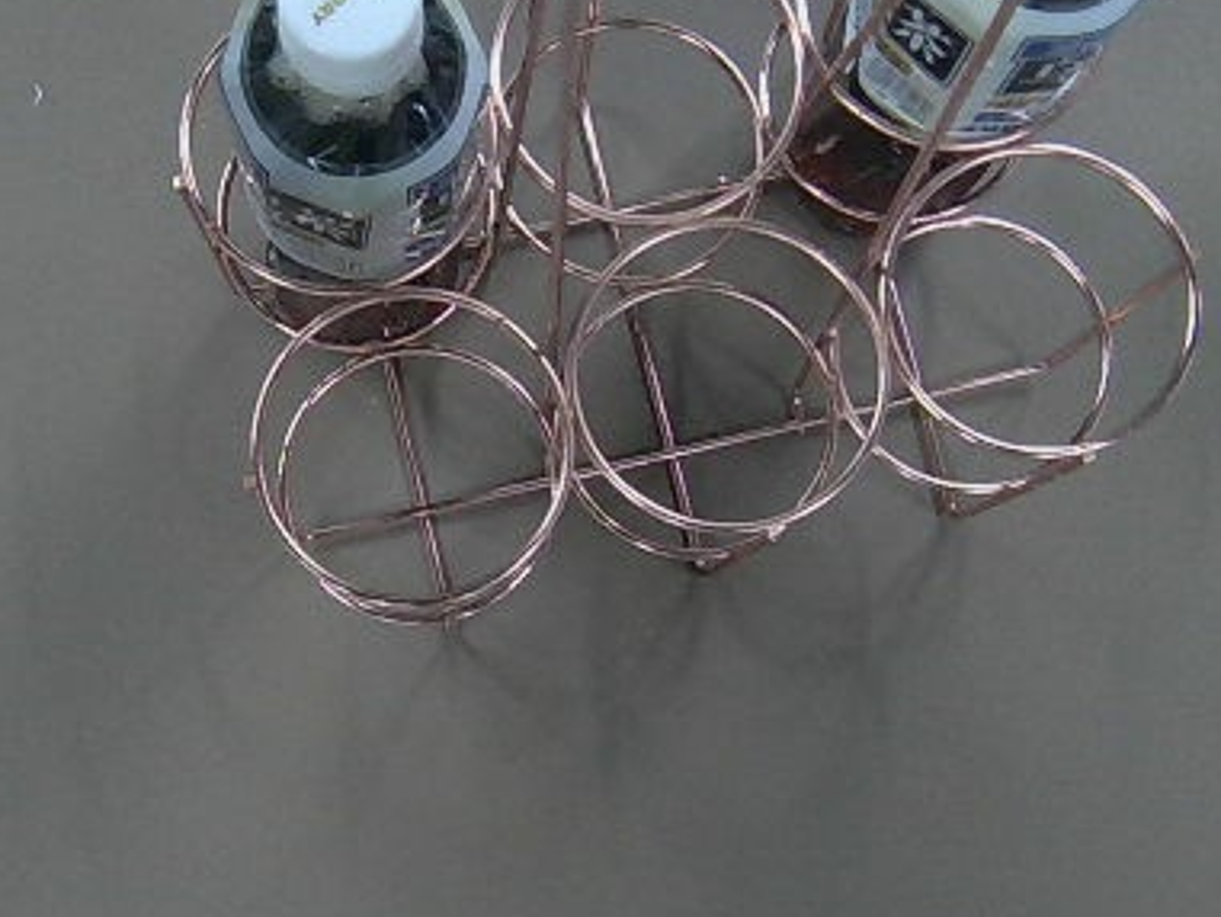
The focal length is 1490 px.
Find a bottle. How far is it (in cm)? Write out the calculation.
Pixel: (350, 72)
Endpoints: (235, 130), (485, 74)
Apparent span = sqrt((485 - 235)^2 + (130 - 74)^2) = 256 px
True span: about 5.8 cm
Distance from the camera = focal length * true span / apparent span = 1490 * 5.8 / 256 = 33.8 cm
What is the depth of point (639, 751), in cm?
49.7
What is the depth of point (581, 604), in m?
0.50
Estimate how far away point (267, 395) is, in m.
0.48
